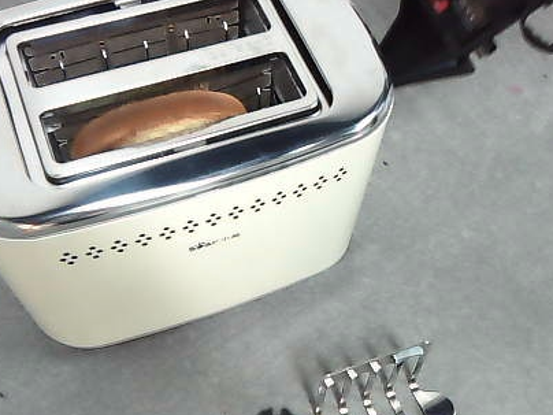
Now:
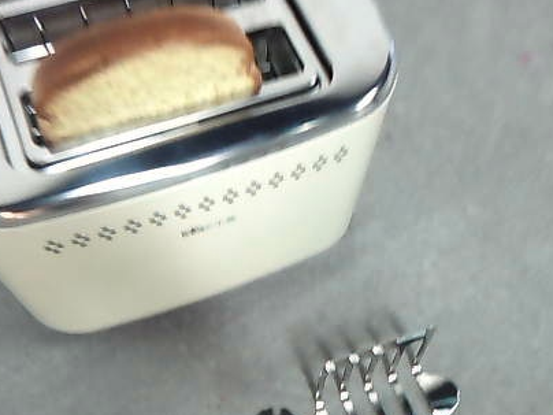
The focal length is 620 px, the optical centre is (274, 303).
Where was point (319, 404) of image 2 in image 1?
out of view
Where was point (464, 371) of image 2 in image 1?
[460, 388]
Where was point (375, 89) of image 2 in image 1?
[373, 113]
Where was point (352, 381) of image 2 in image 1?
[351, 396]
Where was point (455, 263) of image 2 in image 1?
[450, 284]
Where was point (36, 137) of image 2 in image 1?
[54, 154]
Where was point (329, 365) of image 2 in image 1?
[328, 379]
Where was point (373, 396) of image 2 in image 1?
[371, 411]
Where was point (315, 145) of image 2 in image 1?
[316, 165]
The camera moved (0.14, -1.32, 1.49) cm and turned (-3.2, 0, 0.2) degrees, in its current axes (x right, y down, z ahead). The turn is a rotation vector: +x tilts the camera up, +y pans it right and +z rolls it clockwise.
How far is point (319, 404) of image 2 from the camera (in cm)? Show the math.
Match in image 1: out of view, so can't triangulate
Estimated depth ≈ 43.4 cm
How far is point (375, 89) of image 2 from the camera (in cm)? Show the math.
Match in image 1: (373, 113)
Lens distortion: small
Without the rotation = (373, 113) rotated by (3.2, 0, -0.2) degrees = (374, 74)
Disparity in y = 74 − 89 = -15 px
Pixels from centre = 74 − 303 = -229 px
Depth = (focal length × move down − pixels from centre × move ahead) / disparity = (620 × (-1.32) − (-229) × 1.49) / (-15) = (-818.4 − (-341.21)) / (-15) = -477.19 / (-15) = 31.8 cm
